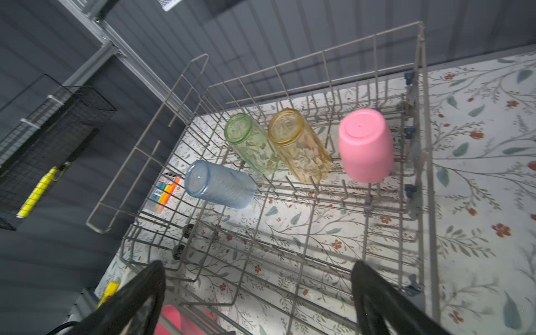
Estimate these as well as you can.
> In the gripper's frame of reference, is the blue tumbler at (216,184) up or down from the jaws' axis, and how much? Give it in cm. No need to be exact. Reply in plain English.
The up/down offset of the blue tumbler at (216,184) from the tool axis, in the end effector's frame, is 10 centimeters down.
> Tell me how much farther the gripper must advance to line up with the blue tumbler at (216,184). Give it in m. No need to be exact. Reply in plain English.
Ignoring sideways offset, the blue tumbler at (216,184) is ahead of the fingertips along the gripper's pointing direction by 0.23 meters.
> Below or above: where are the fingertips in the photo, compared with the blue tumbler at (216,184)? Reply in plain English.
In the photo, the fingertips are below the blue tumbler at (216,184).
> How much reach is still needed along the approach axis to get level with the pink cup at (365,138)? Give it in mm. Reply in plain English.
Measured along the approach axis, the fingertips are short of the pink cup at (365,138) by 175 millimeters.
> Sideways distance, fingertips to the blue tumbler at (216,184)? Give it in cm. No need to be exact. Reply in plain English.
The TCP must translate sideways to align with the blue tumbler at (216,184), by 7 centimeters to the left.
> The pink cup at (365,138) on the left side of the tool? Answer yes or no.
no
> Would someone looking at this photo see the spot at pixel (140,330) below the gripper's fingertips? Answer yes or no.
Yes.
